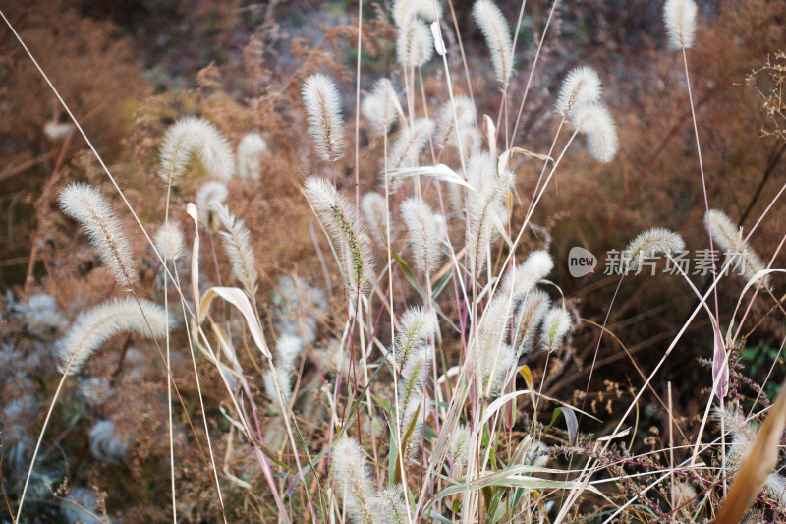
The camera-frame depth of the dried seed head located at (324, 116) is 48.0 cm.
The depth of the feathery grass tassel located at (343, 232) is 43.2 cm.
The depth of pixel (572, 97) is 51.0 cm.
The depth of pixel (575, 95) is 50.9 cm.
